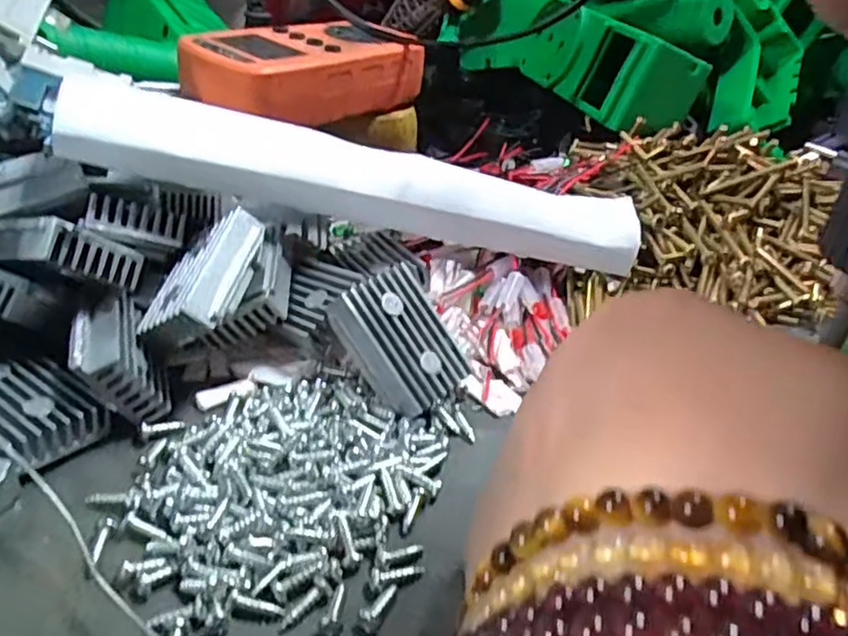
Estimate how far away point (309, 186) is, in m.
0.24
